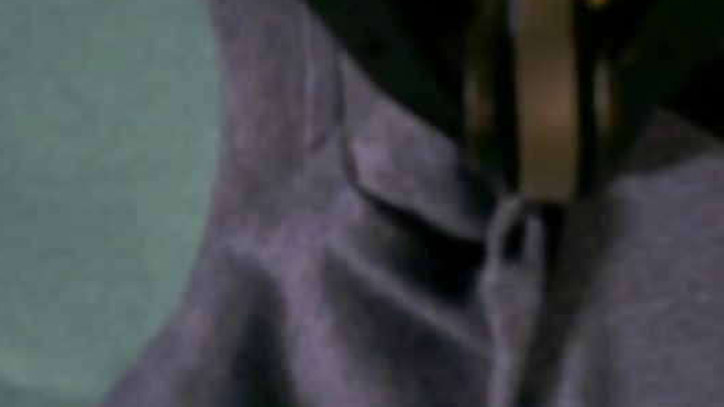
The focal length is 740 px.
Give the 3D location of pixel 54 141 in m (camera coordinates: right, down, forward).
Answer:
(-0.068, -0.015, 0.188)

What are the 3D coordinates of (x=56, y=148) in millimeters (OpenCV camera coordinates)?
(-67, -14, 188)

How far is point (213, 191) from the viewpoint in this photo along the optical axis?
0.593 ft

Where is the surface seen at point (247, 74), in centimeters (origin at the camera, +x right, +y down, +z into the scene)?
(-2.7, -3.0, 17.8)

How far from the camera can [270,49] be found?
0.177m

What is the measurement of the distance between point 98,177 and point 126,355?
0.129 ft

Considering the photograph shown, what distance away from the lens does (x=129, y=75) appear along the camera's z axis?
0.185 m

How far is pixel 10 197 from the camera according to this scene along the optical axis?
0.189m

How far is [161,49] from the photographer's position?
0.184 meters

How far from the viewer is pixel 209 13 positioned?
0.596ft

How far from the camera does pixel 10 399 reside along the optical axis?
188 millimetres

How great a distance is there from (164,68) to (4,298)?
59 millimetres

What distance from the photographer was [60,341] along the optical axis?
0.187m

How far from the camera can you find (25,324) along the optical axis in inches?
7.40
